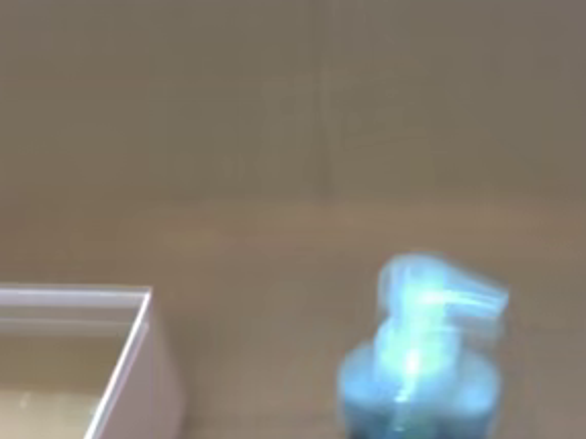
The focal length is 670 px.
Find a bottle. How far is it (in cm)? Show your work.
Pixel: (417, 374)
Edge pixels: (339, 372), (499, 392)
Apparent size = √((499 − 339)² + (392 − 372)²) = 161 px
True size ≈ 7.9 cm
Depth = focal length × true size / apparent size = 670 × 7.9 / 161 = 32.9 cm
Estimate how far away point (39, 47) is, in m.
0.593
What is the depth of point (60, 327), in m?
0.438
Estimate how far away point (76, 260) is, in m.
0.608
